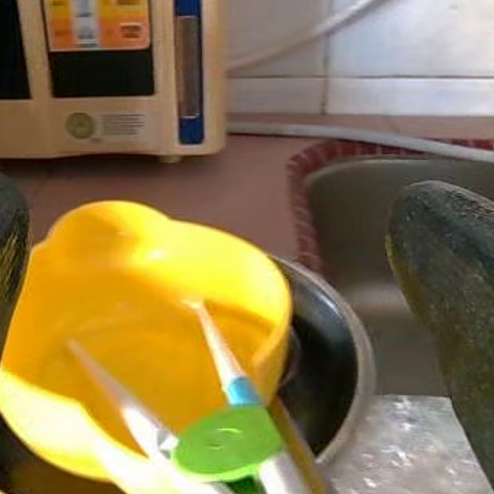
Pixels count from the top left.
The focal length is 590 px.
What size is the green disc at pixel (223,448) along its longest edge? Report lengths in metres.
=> The maximum extent of the green disc at pixel (223,448) is roughly 0.025 metres.
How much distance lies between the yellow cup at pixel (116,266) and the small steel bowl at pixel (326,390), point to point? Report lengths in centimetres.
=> A string stretched from the yellow cup at pixel (116,266) to the small steel bowl at pixel (326,390) would measure 10.3 centimetres.
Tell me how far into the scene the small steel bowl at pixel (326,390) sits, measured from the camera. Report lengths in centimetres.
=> In this image, the depth of the small steel bowl at pixel (326,390) is roughly 20.8 centimetres.
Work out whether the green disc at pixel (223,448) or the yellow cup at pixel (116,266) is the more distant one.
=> Depth comparison of the green disc at pixel (223,448) and the yellow cup at pixel (116,266): the farther is the yellow cup.
